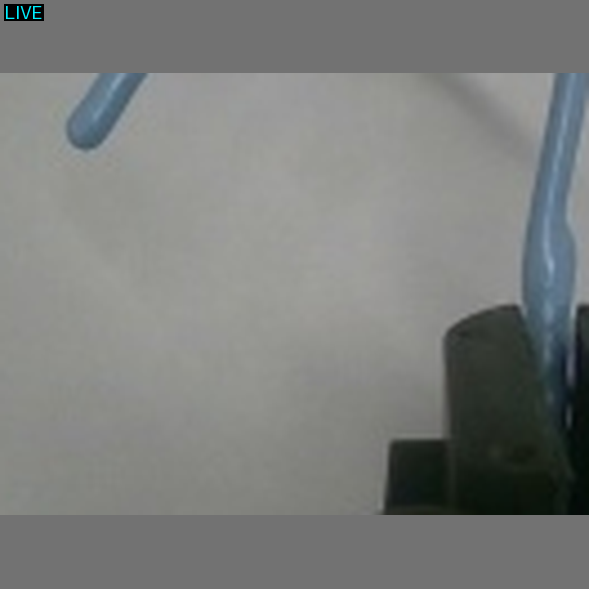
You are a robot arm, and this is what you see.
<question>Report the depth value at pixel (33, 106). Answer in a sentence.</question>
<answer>The depth is 0.157 m.</answer>
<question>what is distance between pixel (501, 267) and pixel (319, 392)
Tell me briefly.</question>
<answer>Somewhere around 0.031 m.</answer>
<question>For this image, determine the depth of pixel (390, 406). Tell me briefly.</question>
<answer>0.133 m.</answer>
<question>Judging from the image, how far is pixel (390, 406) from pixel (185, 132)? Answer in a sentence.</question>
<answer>The distance is about 0.052 m.</answer>
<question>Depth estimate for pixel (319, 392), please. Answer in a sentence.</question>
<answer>It's 0.136 m away.</answer>
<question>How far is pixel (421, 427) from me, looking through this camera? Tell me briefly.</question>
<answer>Estimated at 0.132 m.</answer>
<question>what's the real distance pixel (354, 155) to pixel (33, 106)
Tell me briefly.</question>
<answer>Around 0.050 m.</answer>
